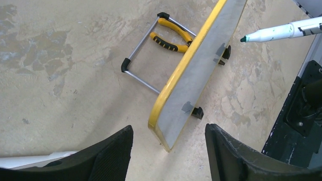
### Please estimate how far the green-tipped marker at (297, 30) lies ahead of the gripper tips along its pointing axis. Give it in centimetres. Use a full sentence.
The forward distance from the fingertips along the gripper's pointing direction to the green-tipped marker at (297, 30) is 2.3 centimetres.

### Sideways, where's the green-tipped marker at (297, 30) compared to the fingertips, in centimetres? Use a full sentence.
The TCP must translate sideways to align with the green-tipped marker at (297, 30), by 7.8 centimetres right.

